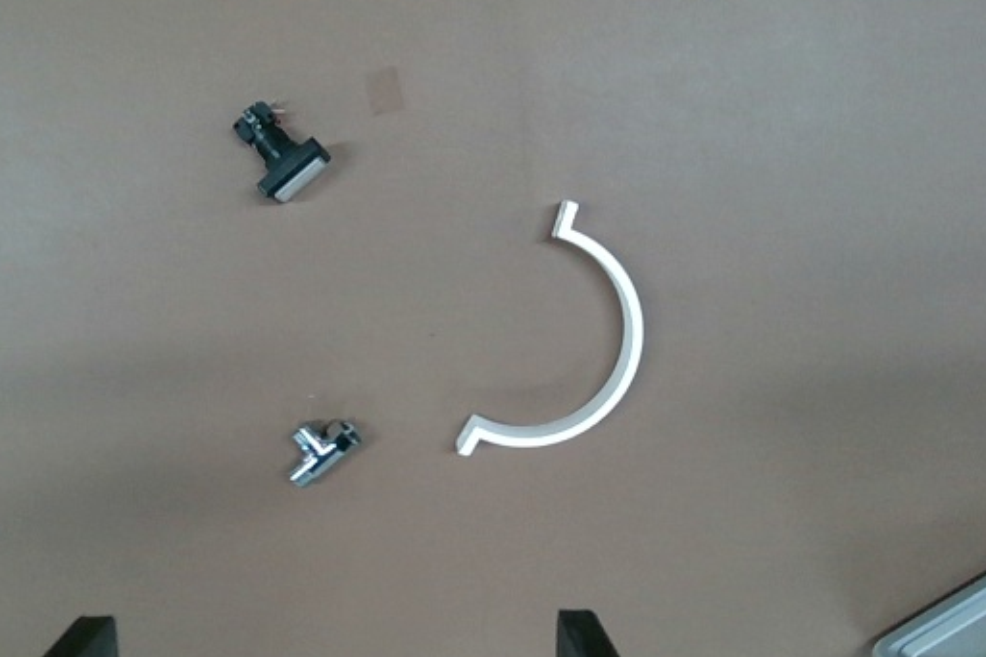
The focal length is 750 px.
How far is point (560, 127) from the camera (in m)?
0.519
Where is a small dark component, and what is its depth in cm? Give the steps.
Pixel: (295, 166)
Opposite edges: (241, 119), (306, 184)
Size in the image = √((306 - 241)² + (184 - 119)²) = 92 px
Physical size ≈ 6.4 cm
Depth = focal length · physical size / size in the image = 750 · 6.4 / 92 = 52.2 cm
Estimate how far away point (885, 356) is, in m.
0.539
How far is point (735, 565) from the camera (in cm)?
57.0
